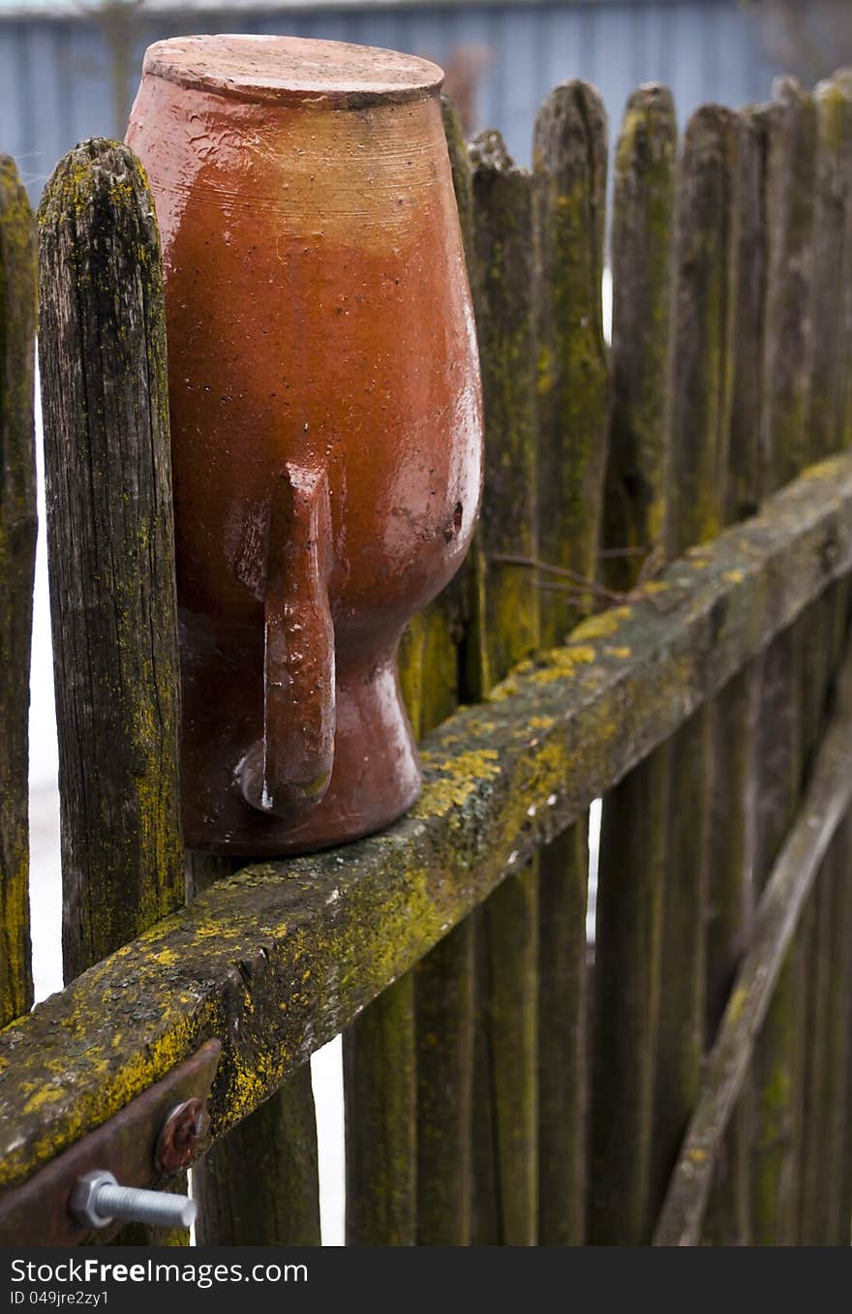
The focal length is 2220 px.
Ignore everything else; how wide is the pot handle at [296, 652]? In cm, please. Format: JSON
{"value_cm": 2.2}
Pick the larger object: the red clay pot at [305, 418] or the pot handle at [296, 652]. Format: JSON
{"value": "red clay pot"}
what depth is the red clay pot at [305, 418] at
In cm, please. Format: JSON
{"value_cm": 70.0}
